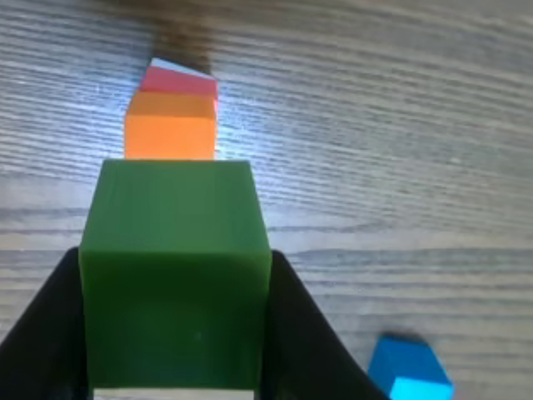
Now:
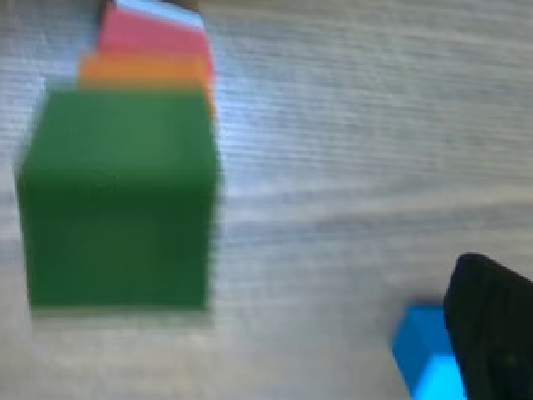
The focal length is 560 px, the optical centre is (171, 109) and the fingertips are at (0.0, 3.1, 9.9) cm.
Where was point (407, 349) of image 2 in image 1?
[379, 376]
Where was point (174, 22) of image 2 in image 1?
[192, 82]
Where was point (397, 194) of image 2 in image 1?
[365, 235]
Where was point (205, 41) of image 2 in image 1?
[213, 97]
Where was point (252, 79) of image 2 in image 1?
[250, 131]
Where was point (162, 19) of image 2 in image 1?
[184, 82]
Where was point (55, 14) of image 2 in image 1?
[108, 73]
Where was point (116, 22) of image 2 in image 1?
[151, 84]
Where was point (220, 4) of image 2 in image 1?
[227, 72]
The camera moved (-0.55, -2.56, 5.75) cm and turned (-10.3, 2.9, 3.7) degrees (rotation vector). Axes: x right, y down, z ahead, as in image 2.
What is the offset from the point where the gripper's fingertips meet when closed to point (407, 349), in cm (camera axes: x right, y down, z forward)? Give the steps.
Same point in image 1: (379, 376)
Lens distortion: small
Without the rotation = (379, 376) rotated by (10.3, -2.9, -3.7) degrees = (348, 246)
Disparity in y = 246 − 349 = -103 px
Pixels from centre = 246 − 109 = 137 px
Depth = (focal length × move down − pixels from centre × move ahead) / disparity = (560 × (-2.56) − 137 × 5.75) / (-103) = (-1433.6 − 787.75) / (-103) = -2221.35 / (-103) = 21.6 cm
Right of the camera = (x − centre x) × depth / focal length = (407 − 171) × 21.6 / 560 = 9.1 cm
Down from the camera = (y − centre y) × depth / focal length = (349 − 109) × 21.6 / 560 = 9.3 cm
From the fingertips = (right, down, depth) − fingertips = (9.1, 9.3, 21.6) − (0.0, 3.1, 9.9) = (9.1, 6.2, 11.7) cm
Is that point where the fingertips would close? no
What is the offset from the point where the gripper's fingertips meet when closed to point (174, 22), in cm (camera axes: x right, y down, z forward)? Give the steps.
Same point in image 1: (192, 82)
Lens distortion: small
Without the rotation = (192, 82) rotated by (10.3, -2.9, -3.7) degrees = (159, -21)
Disparity in y = -21 − 22 = -43 px
Pixels from centre = -21 − 109 = -130 px
Depth = (focal length × move down − pixels from centre × move ahead) / disparity = (560 × (-2.56) − (-130) × 5.75) / (-43) = (-1433.6 − (-747.5)) / (-43) = -686.1 / (-43) = 16.0 cm
Right of the camera = (x − centre x) × depth / focal length = (174 − 171) × 16.0 / 560 = 0.1 cm
Down from the camera = (y − centre y) × depth / focal length = (22 − 109) × 16.0 / 560 = -2.5 cm
From the fingertips = (right, down, depth) − fingertips = (0.1, -2.5, 16.0) − (0.0, 3.1, 9.9) = (0.1, -5.6, 6.1) cm
Is that point where the fingertips would close? no
